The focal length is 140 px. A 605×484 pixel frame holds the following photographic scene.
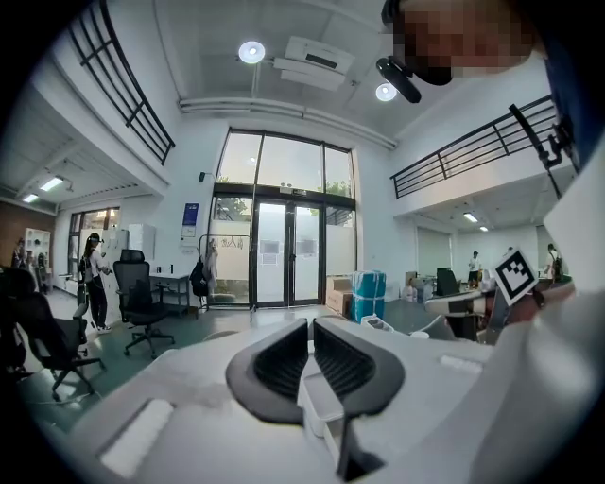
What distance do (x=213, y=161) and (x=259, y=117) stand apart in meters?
1.519

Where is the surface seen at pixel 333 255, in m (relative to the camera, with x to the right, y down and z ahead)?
(0.619, 0.216, 3.255)

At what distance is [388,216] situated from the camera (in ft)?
11.207

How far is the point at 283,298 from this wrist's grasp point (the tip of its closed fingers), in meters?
3.046

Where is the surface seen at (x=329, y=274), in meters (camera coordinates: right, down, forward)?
(0.526, 0.648, 3.206)

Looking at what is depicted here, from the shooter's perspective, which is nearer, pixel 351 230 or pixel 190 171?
pixel 190 171

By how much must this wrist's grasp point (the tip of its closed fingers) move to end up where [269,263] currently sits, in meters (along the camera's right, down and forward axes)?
(-0.765, 0.298, 2.781)

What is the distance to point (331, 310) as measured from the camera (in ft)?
9.111

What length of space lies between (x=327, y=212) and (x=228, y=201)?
7.279 feet

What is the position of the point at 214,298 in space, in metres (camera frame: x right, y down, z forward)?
(-1.877, 1.057, 2.517)

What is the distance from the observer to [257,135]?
2.939 m

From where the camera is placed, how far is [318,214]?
322.5 cm

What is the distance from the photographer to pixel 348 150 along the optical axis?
140.36 inches

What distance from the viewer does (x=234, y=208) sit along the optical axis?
108.41 inches

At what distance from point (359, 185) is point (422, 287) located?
3.156 meters

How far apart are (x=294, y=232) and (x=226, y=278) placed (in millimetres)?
1707

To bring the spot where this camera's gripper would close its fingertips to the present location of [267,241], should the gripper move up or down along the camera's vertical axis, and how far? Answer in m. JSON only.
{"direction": "up", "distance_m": 0.154}

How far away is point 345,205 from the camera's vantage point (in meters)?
3.337

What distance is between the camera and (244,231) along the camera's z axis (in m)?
2.783

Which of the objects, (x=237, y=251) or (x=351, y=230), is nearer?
(x=237, y=251)

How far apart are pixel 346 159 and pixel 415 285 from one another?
4020 mm

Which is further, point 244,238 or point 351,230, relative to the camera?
point 351,230

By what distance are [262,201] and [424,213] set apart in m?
4.388

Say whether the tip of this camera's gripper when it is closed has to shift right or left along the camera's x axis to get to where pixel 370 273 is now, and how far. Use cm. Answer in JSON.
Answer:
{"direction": "right", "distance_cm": 101.9}

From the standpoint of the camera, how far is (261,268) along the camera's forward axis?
9.315 feet

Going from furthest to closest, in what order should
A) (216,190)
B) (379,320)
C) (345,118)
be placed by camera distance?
(345,118) → (216,190) → (379,320)

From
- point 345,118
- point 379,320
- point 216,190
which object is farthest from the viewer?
point 345,118
